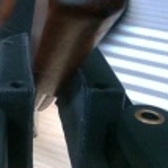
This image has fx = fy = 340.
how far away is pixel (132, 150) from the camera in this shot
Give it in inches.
2.8in
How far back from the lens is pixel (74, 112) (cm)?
8.8cm
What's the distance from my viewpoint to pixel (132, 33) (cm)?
48.6cm
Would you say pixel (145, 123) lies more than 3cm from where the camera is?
yes
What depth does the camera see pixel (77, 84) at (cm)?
8.5cm
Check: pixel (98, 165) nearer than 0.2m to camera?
yes
